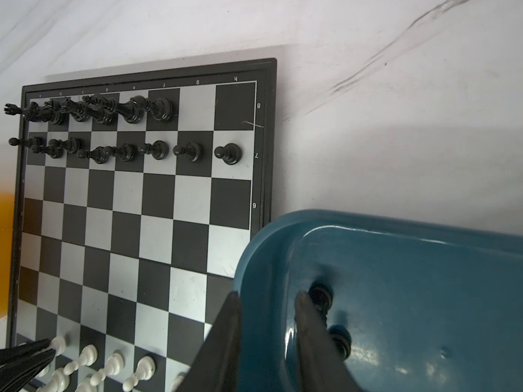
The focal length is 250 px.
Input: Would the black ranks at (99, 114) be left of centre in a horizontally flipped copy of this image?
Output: No.
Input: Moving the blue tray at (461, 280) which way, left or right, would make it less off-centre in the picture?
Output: Left.
